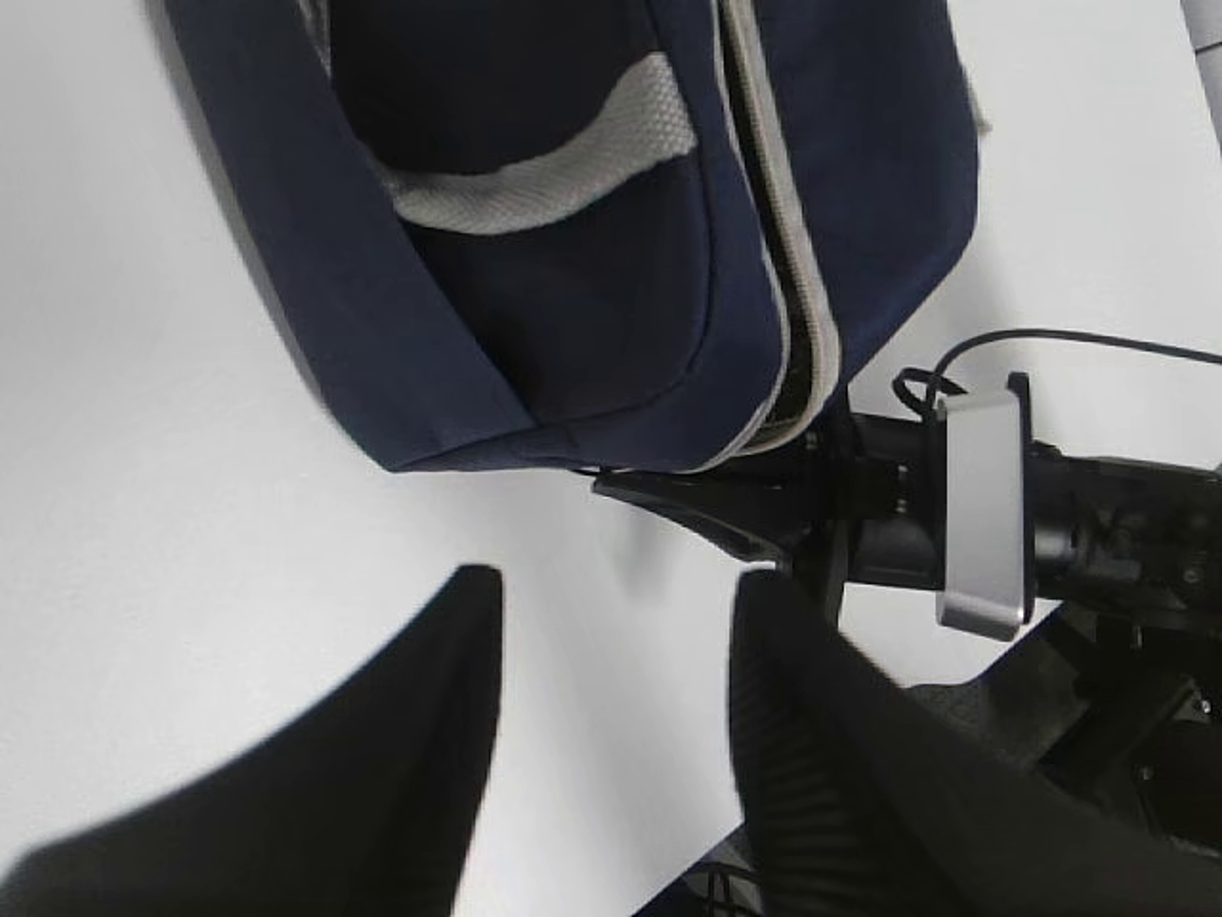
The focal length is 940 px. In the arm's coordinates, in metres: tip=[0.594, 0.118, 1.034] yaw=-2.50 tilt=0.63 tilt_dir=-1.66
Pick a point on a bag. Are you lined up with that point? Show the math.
Bag: pixel (613, 234)
Where the gripper would land if it went straight down: (307, 560)
Error right in the picture ~ 0.027 m
Error up in the picture ~ 0.077 m
Picture right, in the arm's axes = (cos(yaw), sin(yaw)) = (cos(-2.50), sin(-2.50)) = (-0.801, -0.598)
Picture up, in the arm's axes = (-sin(yaw), cos(yaw)) = (0.598, -0.801)
Move = error right * picture right + error up * picture up = 0.027 * (-0.801, -0.598) + 0.077 * (0.598, -0.801) = (0.024, -0.078) m
New position = tip + move = (0.594, 0.118) + (0.024, -0.078) = (0.618, 0.040) m
Distance to move = sqrt(0.024**2 + (-0.078)**2) = 0.082 m
Lined up (within 0.02 m)? 0.082 >= 0.02, so no
